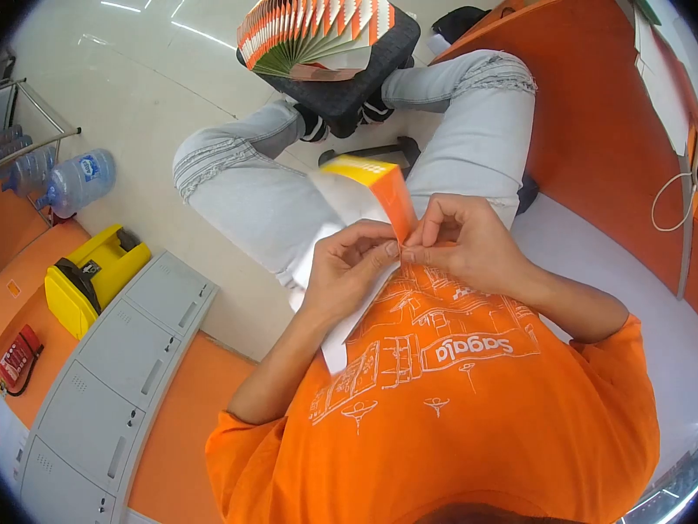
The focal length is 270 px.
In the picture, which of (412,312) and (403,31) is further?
(403,31)

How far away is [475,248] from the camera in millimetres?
215

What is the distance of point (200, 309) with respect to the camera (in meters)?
1.09

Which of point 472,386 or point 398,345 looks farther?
point 398,345

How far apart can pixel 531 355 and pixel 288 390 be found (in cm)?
27.3

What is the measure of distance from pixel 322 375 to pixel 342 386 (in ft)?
0.24

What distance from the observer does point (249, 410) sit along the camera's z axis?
0.971 ft

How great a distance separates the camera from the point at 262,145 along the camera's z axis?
46.6cm

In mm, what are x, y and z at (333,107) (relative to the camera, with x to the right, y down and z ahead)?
(-31, -297, 453)

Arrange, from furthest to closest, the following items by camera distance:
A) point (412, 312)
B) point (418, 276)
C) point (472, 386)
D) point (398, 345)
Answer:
point (418, 276), point (412, 312), point (398, 345), point (472, 386)

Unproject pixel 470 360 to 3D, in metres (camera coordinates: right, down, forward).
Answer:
(0.102, 0.083, 0.199)

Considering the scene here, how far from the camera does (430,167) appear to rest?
16.55 inches

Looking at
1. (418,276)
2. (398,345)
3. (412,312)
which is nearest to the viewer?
(398,345)

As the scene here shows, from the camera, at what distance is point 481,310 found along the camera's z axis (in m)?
0.25

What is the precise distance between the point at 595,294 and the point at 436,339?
20.1 cm

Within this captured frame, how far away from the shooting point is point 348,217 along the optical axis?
0.36m

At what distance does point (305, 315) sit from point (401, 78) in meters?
0.58

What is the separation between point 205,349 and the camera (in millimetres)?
1443

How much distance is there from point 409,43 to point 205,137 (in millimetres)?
411

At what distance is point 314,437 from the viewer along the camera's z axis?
0.19m

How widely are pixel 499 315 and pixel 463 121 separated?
0.31 metres

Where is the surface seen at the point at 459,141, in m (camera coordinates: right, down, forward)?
(0.178, -0.195, 0.375)
